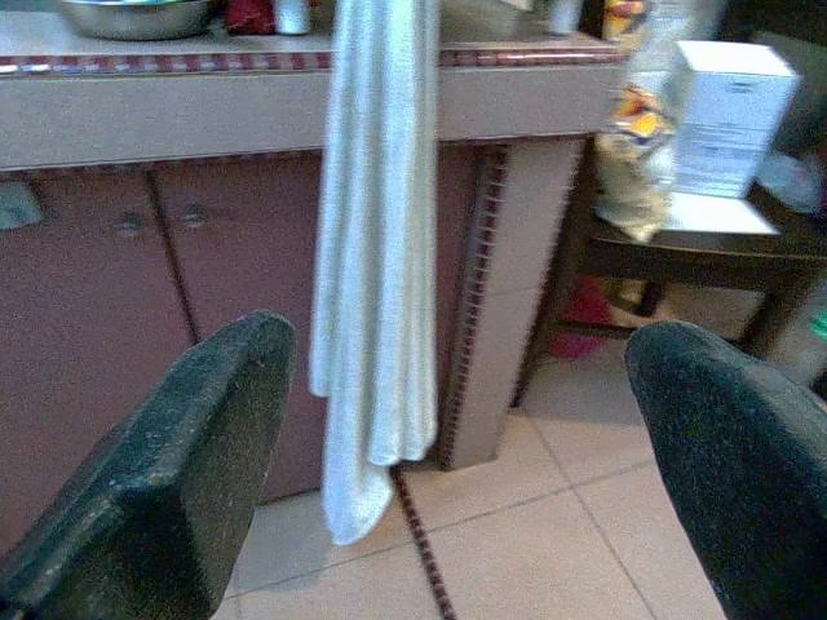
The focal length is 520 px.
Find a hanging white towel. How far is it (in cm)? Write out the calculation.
Position in the image: (377, 258)
Edges: (315, 272), (434, 273)
Span in pixels = √((434 − 315)² + (273 − 272)²) = 119 px
Actual span ≈ 11.7 cm
Depth = focal length × actual span / span in pixels = 520 × 11.7 / 119 = 51.1 cm
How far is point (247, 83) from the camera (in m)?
0.40
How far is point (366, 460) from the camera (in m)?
0.67
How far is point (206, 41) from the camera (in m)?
0.42
